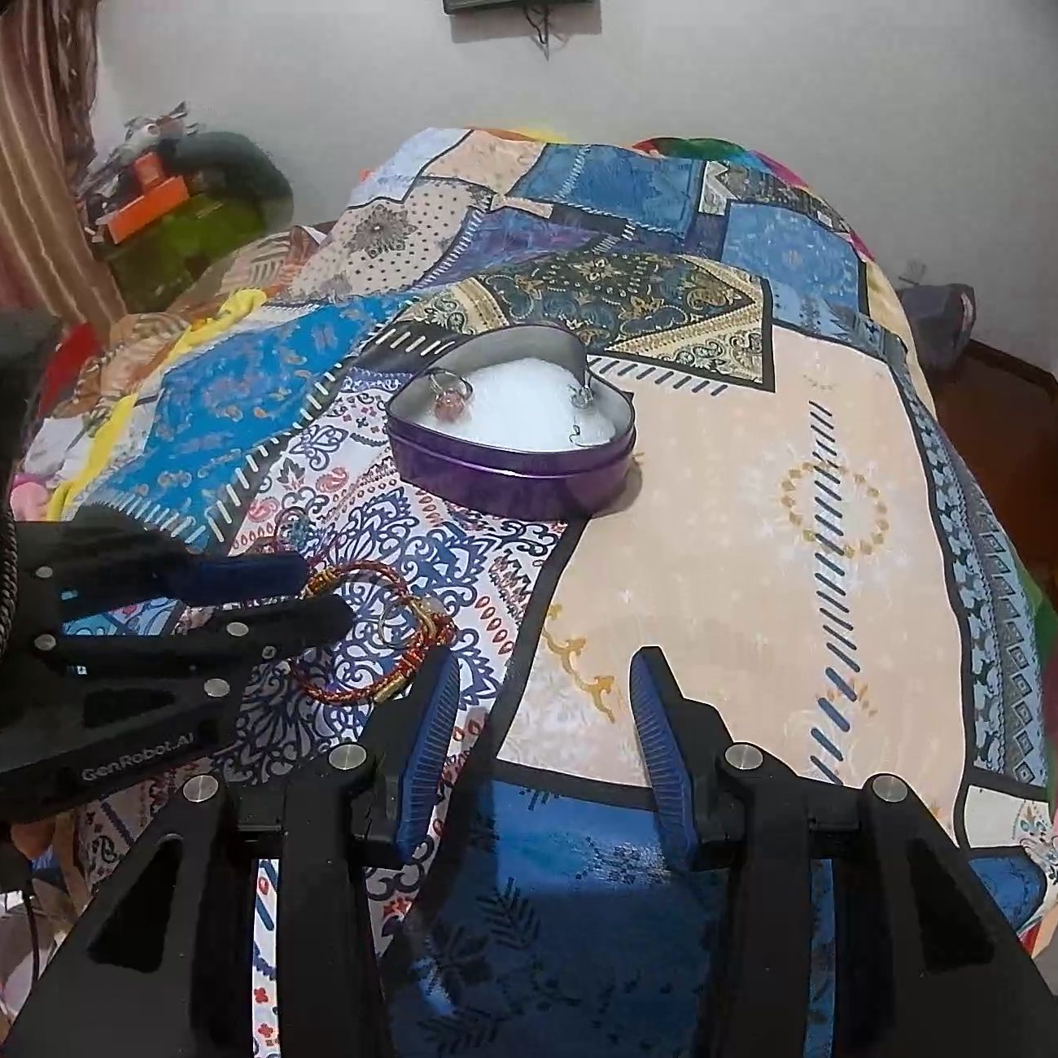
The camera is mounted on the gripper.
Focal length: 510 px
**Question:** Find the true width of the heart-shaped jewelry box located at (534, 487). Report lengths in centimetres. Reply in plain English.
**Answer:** Edge to edge, the heart-shaped jewelry box located at (534, 487) spans 9.9 centimetres.

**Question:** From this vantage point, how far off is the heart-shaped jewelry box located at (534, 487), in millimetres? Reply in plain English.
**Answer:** In camera coordinates, the heart-shaped jewelry box located at (534, 487) has a depth of 188 millimetres.

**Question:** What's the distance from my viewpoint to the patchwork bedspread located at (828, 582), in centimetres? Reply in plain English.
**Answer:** In this image, the depth of the patchwork bedspread located at (828, 582) is roughly 17.3 centimetres.

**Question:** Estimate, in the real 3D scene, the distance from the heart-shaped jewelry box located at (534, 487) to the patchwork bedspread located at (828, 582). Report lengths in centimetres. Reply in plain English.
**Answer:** The straight-line distance between the heart-shaped jewelry box located at (534, 487) and the patchwork bedspread located at (828, 582) is 12.1 centimetres.

